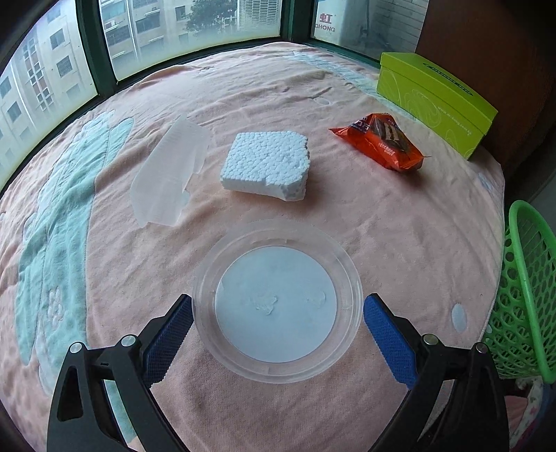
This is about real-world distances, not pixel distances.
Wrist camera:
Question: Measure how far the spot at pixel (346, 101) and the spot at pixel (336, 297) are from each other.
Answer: 27.9 cm

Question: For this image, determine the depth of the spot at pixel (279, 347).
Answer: 11.2 cm

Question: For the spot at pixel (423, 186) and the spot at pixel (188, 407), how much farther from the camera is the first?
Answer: 8.9 cm

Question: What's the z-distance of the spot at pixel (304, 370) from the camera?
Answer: 10.5 cm

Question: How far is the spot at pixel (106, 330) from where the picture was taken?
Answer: 10.6 cm

